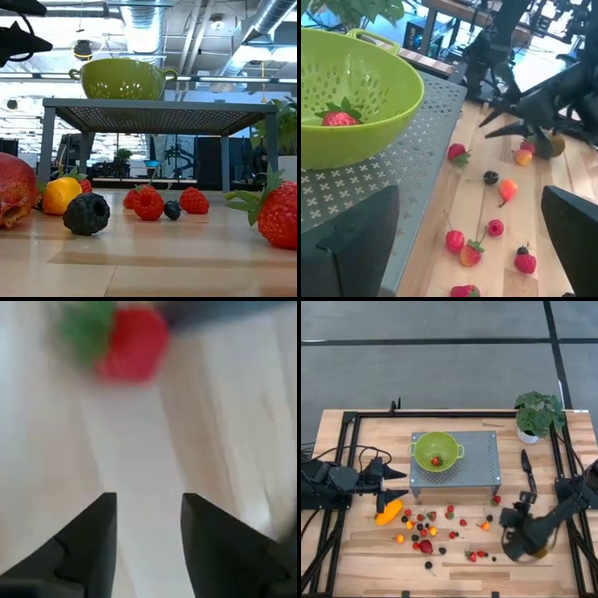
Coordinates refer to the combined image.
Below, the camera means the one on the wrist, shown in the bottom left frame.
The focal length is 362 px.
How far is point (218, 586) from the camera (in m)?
0.076
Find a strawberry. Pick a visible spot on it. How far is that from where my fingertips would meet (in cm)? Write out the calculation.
Where the fingertips would meet: at (151, 507), depth ~ 10.9 cm
Strawberry: at (136, 343), depth ~ 13.7 cm
Ahead = object depth - fingertip depth = 13.7 - 10.9 = 2.8 cm
Right of the fingertips ~ -0.3 cm
Down from the fingertips ~ -5.7 cm
Total distance = sqrt(ahead**2 + right**2 + down**2) = sqrt(2.8**2 + (-0.3)**2 + (-5.7)**2) = 6.4 cm
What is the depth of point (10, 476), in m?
0.128
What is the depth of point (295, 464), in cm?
23.3
